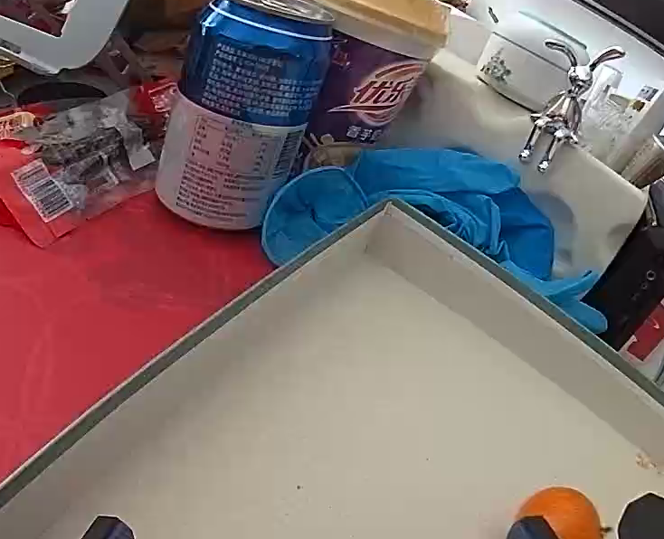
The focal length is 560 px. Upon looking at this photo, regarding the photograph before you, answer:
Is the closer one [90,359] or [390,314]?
[90,359]

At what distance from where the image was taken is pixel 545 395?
257mm

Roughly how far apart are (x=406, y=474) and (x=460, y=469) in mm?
25

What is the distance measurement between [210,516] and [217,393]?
0.158 ft

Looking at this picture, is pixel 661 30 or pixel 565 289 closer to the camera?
pixel 565 289

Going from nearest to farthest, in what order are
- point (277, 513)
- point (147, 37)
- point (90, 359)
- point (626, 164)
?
1. point (277, 513)
2. point (90, 359)
3. point (626, 164)
4. point (147, 37)

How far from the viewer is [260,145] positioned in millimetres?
240

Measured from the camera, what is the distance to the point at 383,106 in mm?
279

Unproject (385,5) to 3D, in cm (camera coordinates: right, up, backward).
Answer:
(2.5, 12.7, -24.3)

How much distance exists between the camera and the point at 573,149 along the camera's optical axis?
0.928 feet

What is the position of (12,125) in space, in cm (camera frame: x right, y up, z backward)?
(-16.1, 8.1, -24.6)

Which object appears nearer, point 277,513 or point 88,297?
point 277,513

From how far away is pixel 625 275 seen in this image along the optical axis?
295mm

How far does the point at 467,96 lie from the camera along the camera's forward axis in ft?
0.995

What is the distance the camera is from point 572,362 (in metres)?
0.260

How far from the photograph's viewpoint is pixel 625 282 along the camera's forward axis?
0.971ft

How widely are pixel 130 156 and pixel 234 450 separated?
0.173m

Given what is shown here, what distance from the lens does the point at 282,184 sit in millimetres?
265

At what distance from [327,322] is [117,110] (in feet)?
0.534

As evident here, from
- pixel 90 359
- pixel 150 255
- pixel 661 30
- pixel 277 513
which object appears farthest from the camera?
pixel 661 30

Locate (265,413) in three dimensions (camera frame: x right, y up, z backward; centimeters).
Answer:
(-2.3, -4.9, -18.5)

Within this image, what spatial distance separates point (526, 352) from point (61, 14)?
297mm

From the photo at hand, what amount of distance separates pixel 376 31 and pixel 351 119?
50 millimetres
